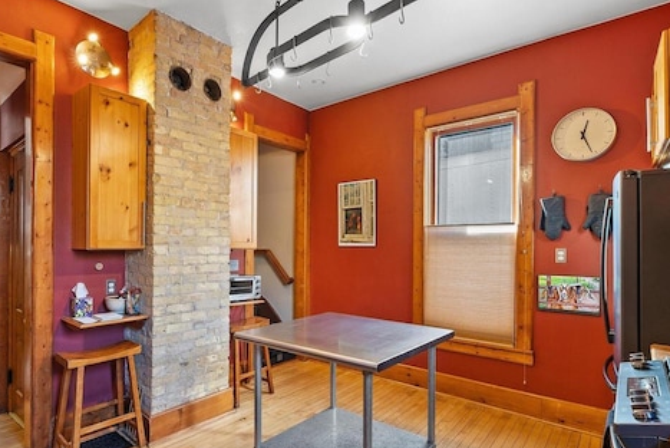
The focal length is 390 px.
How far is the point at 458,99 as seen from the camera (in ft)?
12.8

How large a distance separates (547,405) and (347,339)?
213cm

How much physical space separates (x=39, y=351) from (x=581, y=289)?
3.98m

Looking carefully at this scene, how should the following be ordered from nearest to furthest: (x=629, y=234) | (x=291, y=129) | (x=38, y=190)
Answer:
(x=629, y=234) → (x=38, y=190) → (x=291, y=129)

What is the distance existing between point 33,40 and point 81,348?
2.13m

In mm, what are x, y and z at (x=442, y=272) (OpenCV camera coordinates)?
(1027, 475, 3875)

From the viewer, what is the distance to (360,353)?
6.18 ft

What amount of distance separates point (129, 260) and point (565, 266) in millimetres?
3459

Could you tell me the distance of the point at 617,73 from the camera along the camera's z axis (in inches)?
124

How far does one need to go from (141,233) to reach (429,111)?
2911 mm

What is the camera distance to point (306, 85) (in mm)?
4266

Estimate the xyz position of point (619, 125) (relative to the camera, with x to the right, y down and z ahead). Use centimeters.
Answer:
(207, -71, 313)

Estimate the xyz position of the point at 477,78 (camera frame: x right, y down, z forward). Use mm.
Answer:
(1277, -1315, 3794)

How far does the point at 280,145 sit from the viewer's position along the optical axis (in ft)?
15.3

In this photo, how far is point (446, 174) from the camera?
13.1ft

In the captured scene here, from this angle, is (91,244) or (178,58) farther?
(178,58)

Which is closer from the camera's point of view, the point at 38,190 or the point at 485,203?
the point at 38,190

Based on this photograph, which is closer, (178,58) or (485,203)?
(178,58)

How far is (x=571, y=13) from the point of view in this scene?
312cm

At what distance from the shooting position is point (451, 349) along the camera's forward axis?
147 inches

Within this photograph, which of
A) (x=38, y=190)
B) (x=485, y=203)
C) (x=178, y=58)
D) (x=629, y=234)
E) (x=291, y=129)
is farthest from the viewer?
(x=291, y=129)

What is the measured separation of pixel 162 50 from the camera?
2.90 m

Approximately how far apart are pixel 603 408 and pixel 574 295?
0.86m
